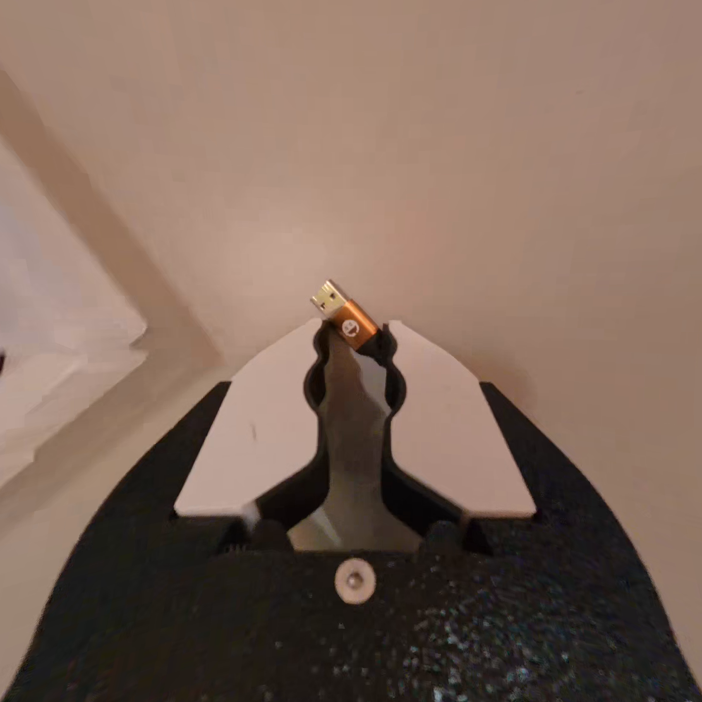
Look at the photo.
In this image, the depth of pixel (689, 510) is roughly 5.5 inches.
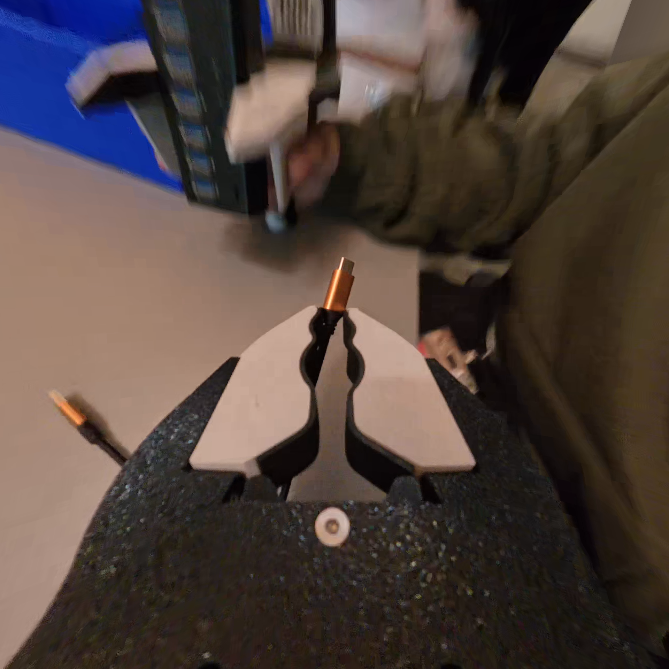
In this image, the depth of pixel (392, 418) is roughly 2.9 inches.
